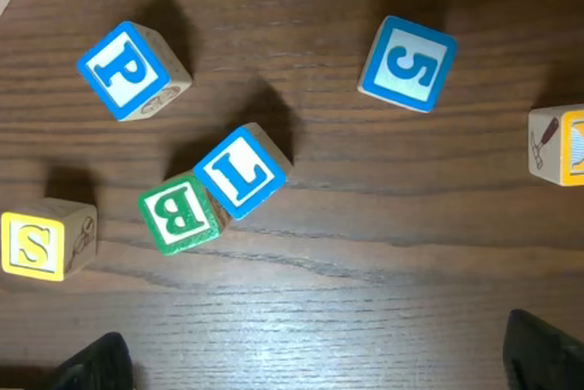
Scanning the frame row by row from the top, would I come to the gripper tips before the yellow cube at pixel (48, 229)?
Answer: No.
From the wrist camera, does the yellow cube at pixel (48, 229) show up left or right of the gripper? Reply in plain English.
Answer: Left for the yellow cube at pixel (48, 229).
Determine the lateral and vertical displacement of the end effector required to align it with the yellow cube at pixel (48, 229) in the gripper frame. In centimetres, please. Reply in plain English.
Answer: Move 11.6 cm left and 2.2 cm down.
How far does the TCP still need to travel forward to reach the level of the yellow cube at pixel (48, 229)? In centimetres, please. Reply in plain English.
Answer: Approximately 9.9 cm.
